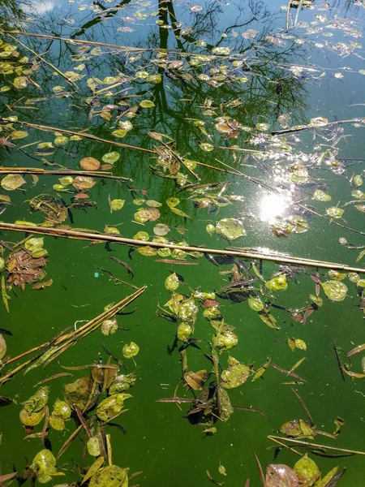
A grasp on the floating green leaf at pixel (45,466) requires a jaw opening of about 47 mm.
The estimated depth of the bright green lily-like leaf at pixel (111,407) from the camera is 721 mm.
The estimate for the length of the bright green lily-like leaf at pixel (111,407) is 60 mm.
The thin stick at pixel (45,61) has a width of 7 mm.
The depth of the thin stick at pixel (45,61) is 1400 mm.
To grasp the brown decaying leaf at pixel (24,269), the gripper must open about 67 mm.
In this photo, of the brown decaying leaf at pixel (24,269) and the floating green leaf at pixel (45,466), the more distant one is the brown decaying leaf.
